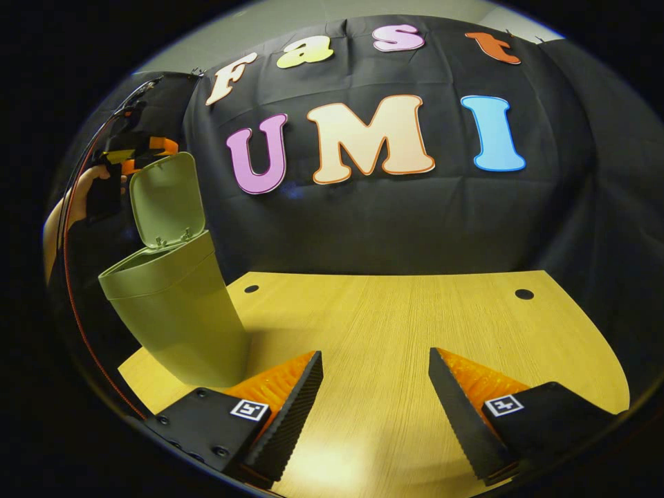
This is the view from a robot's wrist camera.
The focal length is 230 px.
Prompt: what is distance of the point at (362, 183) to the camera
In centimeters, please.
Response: 58.4

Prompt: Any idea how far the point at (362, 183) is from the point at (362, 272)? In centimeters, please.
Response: 32.0

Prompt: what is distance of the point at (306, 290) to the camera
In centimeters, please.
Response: 62.5

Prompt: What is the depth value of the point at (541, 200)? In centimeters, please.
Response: 41.1

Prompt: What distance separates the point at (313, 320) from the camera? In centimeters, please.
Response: 48.0

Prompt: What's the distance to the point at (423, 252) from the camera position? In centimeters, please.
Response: 61.1

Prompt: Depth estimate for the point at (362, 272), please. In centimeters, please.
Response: 70.7

